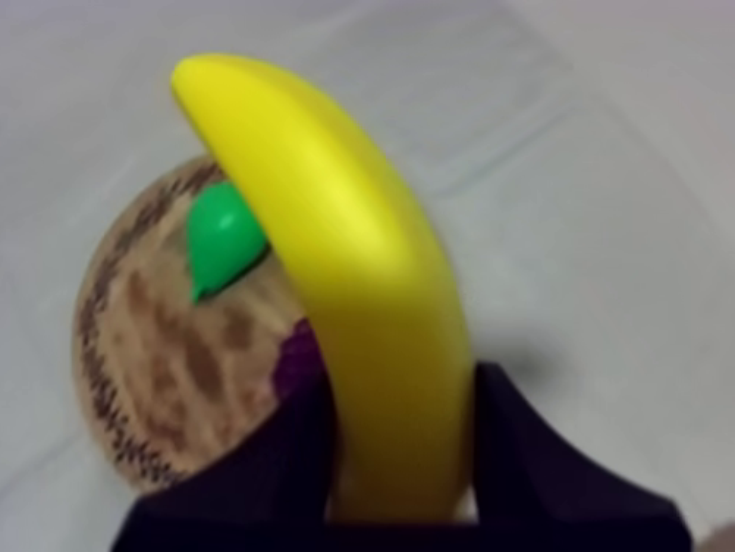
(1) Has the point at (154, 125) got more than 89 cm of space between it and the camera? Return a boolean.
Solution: false
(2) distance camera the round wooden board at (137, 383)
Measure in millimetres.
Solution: about 404 mm
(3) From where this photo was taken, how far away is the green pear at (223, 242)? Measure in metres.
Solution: about 0.393 m
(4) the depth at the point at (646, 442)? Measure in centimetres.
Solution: about 38.2 cm
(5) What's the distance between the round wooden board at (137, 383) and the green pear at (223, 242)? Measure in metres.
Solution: about 0.129 m
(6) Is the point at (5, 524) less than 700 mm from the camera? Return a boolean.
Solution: true
